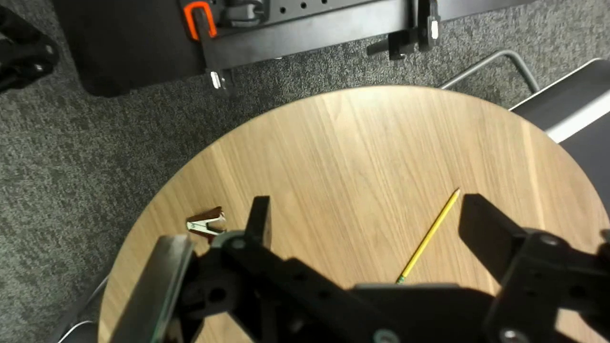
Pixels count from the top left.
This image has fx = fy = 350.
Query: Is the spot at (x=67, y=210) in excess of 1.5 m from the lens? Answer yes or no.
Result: no
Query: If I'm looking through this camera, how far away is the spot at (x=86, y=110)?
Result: 1.14 m
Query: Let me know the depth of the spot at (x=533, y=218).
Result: 0.59 m
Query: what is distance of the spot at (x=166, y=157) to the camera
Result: 1.21 m
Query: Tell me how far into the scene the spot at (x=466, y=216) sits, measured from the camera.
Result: 0.16 m
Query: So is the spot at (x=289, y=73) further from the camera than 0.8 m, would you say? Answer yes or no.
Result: yes
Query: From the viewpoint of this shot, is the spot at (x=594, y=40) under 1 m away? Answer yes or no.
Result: no
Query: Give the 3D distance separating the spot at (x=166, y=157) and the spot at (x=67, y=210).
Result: 0.39 m
